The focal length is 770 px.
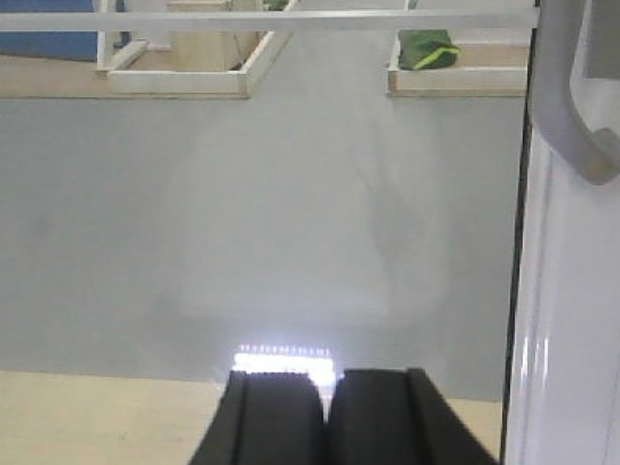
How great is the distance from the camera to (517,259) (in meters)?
0.555

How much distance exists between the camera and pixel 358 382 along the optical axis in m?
0.106

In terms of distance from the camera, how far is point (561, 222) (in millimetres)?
520

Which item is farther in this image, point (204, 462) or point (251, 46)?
point (251, 46)

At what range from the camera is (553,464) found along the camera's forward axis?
2.053 ft

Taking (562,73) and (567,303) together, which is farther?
(567,303)

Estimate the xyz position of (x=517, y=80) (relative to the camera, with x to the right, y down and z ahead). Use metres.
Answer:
(0.132, -0.097, 0.491)

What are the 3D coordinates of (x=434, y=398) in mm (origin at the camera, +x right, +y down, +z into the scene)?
(17, 23, 106)

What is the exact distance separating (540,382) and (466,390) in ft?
0.215

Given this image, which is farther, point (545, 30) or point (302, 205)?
point (302, 205)

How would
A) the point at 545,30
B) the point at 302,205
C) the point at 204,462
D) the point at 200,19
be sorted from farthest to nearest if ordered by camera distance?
1. the point at 302,205
2. the point at 200,19
3. the point at 545,30
4. the point at 204,462

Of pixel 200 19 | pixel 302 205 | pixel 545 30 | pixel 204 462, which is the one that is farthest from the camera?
pixel 302 205

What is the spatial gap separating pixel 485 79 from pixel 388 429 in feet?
1.398

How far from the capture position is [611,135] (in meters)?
0.480

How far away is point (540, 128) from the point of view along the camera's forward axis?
0.446 metres

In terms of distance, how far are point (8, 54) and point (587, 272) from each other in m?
0.432

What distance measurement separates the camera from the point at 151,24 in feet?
1.665

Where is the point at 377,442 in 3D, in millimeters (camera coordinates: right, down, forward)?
(8, 26, 96)

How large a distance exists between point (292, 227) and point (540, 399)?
0.232m

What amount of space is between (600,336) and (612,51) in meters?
0.214

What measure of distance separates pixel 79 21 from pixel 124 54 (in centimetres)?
3.5

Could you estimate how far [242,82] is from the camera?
51.9cm

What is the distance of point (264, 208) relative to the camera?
0.578 meters
